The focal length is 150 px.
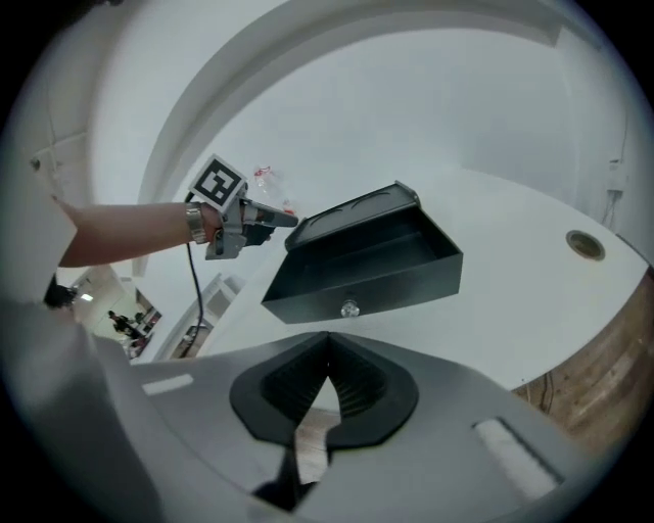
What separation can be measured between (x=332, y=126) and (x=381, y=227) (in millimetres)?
451

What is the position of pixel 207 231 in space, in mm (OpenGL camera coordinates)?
(-191, 44, -204)

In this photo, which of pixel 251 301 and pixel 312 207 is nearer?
pixel 251 301

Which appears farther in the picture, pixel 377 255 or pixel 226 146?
pixel 226 146

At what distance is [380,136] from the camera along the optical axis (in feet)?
1.40

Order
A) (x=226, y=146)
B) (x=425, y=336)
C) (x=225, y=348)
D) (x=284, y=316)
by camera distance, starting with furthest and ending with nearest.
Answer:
(x=226, y=146) → (x=225, y=348) → (x=284, y=316) → (x=425, y=336)

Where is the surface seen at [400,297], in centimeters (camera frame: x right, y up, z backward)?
(7.3, -4.0, -14.9)

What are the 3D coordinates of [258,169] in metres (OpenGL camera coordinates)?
(-0.276, 0.350, -0.516)

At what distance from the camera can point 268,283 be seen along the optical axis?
1.237 feet

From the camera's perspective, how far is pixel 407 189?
21.7 cm

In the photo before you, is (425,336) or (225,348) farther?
(225,348)

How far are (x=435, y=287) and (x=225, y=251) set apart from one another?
0.30m

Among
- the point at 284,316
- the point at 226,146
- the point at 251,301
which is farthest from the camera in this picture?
the point at 226,146

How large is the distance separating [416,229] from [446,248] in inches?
4.01

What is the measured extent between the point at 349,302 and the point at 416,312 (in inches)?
2.89

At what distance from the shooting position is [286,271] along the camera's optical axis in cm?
26.3

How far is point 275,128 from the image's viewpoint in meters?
0.45

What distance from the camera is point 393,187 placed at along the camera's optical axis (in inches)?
11.39

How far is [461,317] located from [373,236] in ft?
0.56

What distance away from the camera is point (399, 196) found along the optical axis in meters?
0.24

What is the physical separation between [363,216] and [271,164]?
504 millimetres

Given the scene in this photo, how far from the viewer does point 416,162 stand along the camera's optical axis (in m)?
0.45

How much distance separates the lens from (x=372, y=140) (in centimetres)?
43.8
